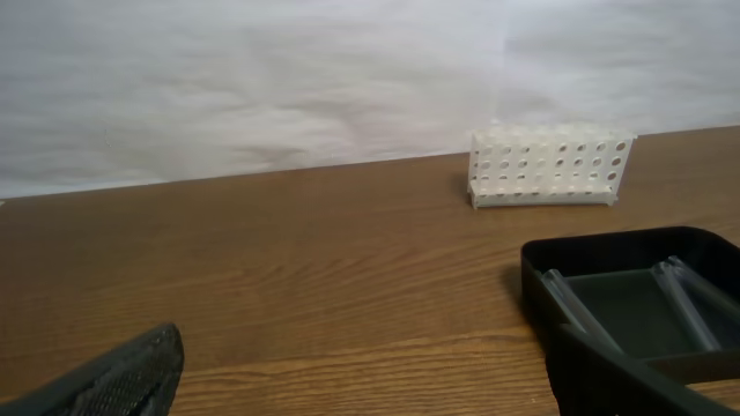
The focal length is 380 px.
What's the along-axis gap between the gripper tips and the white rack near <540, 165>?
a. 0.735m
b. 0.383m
b. 0.383m

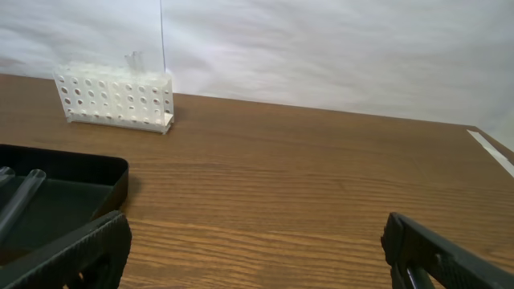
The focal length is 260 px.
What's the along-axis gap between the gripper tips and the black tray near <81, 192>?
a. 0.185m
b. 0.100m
a. 0.185m

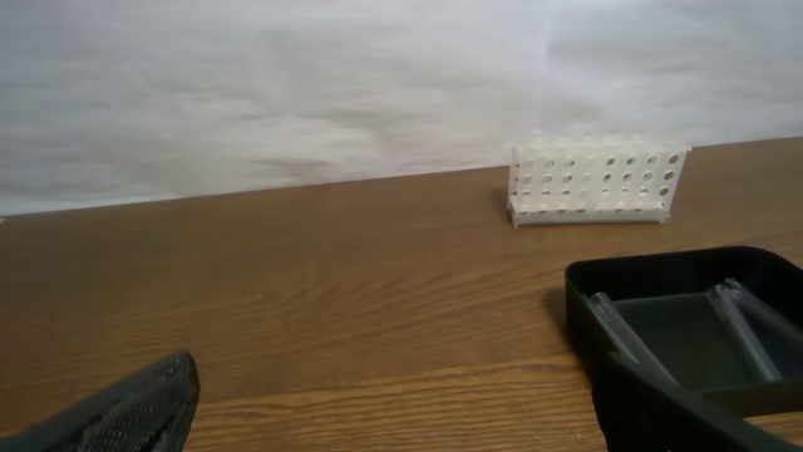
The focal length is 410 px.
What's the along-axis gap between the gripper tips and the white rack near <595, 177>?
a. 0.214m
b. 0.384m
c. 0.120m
b. 0.384m

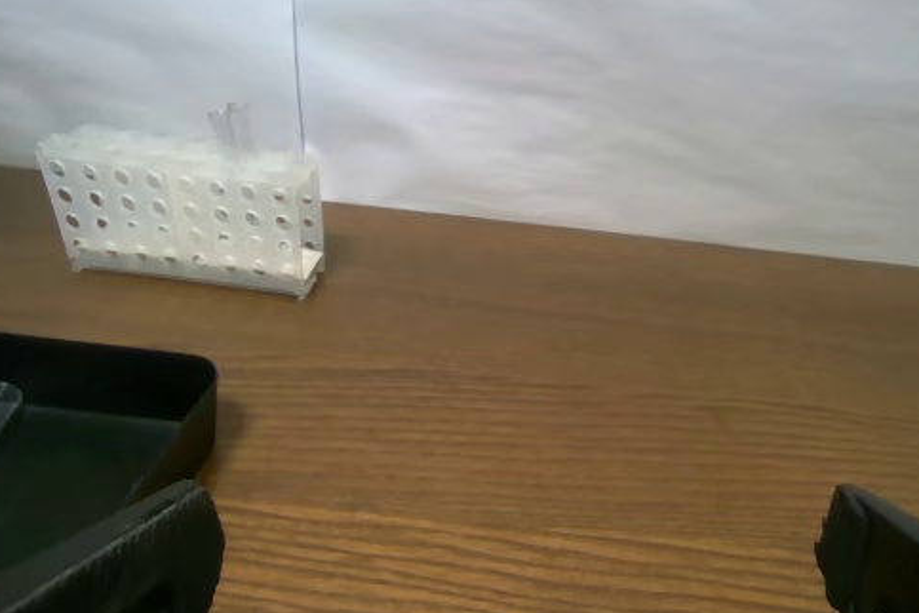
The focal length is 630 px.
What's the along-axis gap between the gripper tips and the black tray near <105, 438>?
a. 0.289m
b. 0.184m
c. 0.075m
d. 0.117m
b. 0.184m

